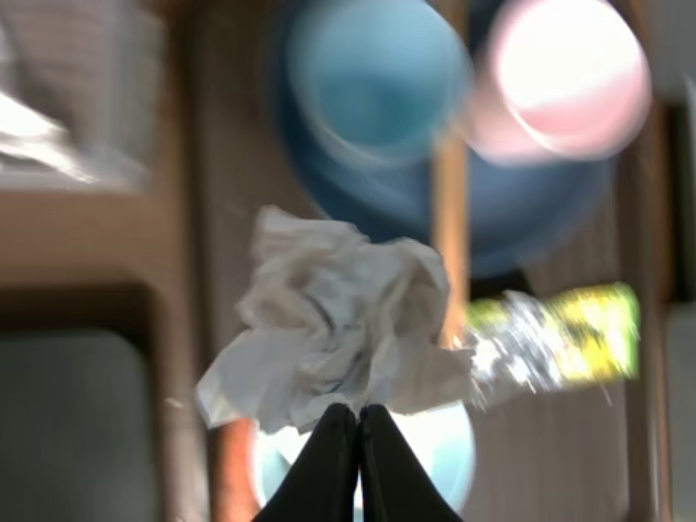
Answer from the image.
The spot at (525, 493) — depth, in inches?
12.4 in.
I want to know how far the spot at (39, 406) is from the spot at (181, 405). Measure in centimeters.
8.1 cm.
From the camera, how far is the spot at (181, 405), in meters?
0.287 m.
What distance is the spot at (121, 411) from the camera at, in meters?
0.281 m.
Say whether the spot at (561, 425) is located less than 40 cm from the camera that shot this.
Yep.
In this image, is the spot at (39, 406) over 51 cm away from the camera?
Nope.
